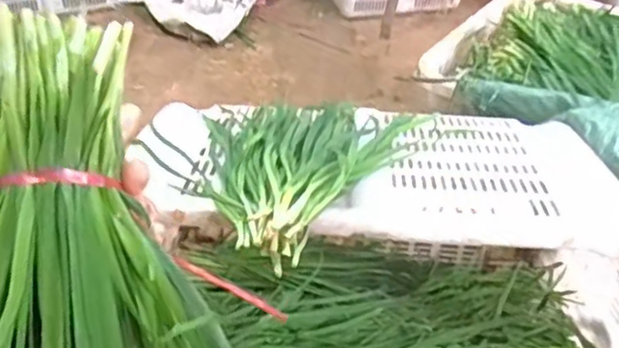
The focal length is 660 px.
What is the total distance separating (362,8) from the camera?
2189 millimetres

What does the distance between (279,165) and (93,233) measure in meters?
0.358

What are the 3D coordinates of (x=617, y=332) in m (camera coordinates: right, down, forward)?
(0.375, 0.193, 0.802)

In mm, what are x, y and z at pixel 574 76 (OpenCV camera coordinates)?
(419, -152, 1072)

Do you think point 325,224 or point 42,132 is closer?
point 42,132

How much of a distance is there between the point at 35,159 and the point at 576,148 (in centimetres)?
72.1

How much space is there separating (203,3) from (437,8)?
77.1 centimetres

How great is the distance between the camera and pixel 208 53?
1974 millimetres

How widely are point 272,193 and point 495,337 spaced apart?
43.3 centimetres

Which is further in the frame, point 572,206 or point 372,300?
point 372,300

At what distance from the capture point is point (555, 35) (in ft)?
3.767

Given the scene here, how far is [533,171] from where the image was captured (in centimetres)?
77.7

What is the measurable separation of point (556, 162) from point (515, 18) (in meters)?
0.433

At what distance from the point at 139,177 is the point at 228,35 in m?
1.765

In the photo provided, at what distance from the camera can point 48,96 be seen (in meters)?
0.308

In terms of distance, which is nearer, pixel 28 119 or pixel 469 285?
pixel 28 119

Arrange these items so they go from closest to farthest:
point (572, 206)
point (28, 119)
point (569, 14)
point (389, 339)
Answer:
point (28, 119), point (572, 206), point (389, 339), point (569, 14)

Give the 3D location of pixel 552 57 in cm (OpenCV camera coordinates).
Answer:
(39.6, -18.9, 110.6)

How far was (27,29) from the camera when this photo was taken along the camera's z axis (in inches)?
12.14

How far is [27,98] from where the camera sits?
11.98 inches

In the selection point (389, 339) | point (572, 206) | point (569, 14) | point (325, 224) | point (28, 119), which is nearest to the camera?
point (28, 119)

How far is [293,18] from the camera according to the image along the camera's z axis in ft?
7.268

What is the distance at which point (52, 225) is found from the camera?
0.956ft
